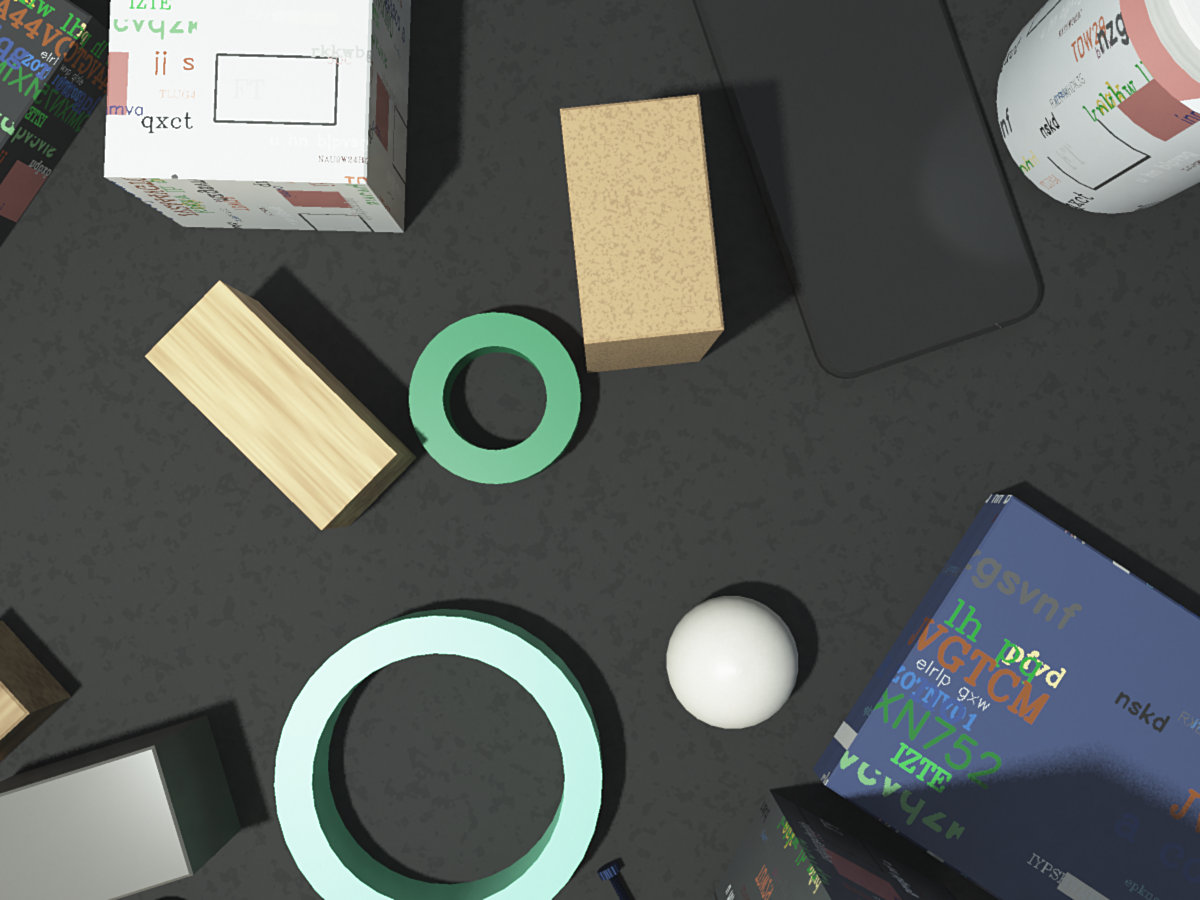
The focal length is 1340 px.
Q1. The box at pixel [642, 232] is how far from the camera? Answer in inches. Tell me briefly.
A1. The range from the camera to the box at pixel [642, 232] is 13.5in.

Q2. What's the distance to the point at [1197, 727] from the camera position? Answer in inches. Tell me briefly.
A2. In this image, the depth of the point at [1197, 727] is roughly 15.8in.

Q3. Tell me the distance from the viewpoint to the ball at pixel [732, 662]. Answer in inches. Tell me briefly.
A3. Relative to the camera, the ball at pixel [732, 662] sits at a depth of 15.2in.

